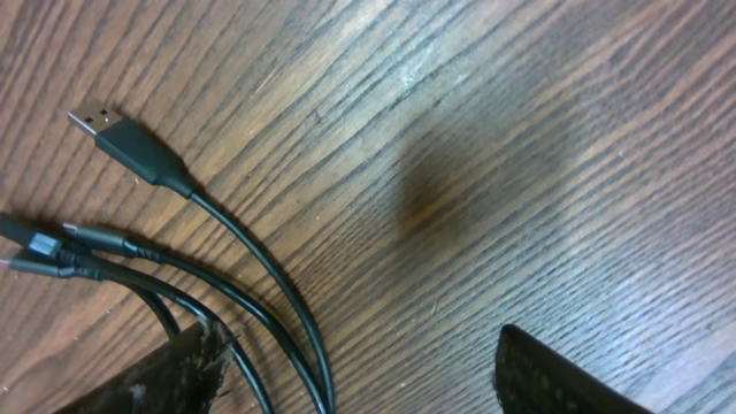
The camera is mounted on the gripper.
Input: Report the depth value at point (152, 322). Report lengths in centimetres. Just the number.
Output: 16.0
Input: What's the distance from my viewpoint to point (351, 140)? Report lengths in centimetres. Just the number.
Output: 13.1
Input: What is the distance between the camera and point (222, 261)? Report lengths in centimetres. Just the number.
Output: 14.8
